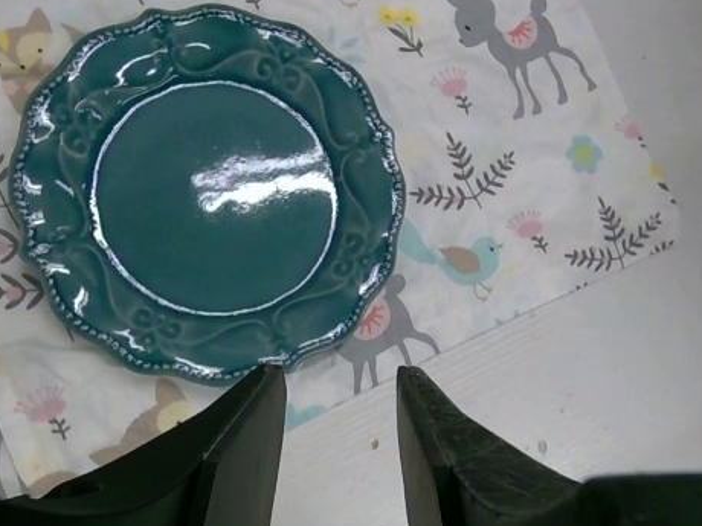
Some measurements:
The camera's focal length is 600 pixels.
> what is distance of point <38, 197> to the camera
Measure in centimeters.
30.2 cm.
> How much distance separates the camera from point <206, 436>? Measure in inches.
The camera is 3.7 in from point <206, 436>.
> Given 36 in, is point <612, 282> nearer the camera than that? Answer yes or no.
Yes.
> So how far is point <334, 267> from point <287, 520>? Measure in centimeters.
My estimate is 14.4 cm.
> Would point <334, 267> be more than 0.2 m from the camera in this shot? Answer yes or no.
Yes.
